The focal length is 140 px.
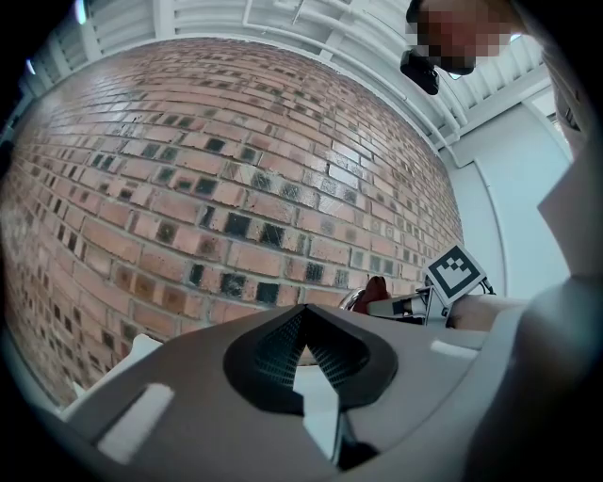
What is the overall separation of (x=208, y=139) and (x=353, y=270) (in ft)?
1.730

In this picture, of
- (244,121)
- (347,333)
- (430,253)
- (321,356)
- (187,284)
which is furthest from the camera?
(430,253)

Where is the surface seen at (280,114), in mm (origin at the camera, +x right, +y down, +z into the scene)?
(-73, -414, 379)

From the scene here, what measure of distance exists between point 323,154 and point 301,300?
423 mm

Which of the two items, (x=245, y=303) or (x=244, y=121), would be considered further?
(x=244, y=121)

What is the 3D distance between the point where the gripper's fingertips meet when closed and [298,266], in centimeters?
21.1

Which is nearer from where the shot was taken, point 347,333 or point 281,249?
point 347,333

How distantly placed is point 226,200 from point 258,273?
17.3 cm

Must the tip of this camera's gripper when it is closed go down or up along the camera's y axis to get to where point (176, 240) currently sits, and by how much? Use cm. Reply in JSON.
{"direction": "up", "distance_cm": 5.0}

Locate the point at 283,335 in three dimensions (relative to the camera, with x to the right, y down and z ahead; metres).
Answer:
(-0.012, 0.059, 0.077)

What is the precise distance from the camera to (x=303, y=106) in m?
0.425

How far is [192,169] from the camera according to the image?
0.265 metres

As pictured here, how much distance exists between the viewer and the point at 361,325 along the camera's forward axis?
0.072 meters

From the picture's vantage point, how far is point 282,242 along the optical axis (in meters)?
0.316

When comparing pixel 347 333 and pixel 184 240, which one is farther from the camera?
pixel 184 240

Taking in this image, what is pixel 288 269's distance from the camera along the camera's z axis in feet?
1.020

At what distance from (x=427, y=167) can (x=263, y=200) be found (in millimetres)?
1206

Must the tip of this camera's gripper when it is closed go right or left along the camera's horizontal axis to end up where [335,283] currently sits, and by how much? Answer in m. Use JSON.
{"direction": "right", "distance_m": 0.077}

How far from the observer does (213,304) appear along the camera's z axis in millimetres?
242

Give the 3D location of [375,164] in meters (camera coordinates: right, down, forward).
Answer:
(0.296, -0.304, 0.500)

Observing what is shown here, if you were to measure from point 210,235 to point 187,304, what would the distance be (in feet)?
0.489

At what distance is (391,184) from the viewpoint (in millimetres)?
515

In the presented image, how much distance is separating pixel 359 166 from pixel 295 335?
538 millimetres

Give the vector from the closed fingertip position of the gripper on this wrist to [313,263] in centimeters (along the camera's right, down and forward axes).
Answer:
(1.8, 0.4, 22.4)

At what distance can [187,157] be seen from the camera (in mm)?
262

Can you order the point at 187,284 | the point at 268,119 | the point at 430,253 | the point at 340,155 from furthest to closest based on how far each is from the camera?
the point at 430,253, the point at 340,155, the point at 268,119, the point at 187,284

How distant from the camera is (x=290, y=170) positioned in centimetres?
35.4
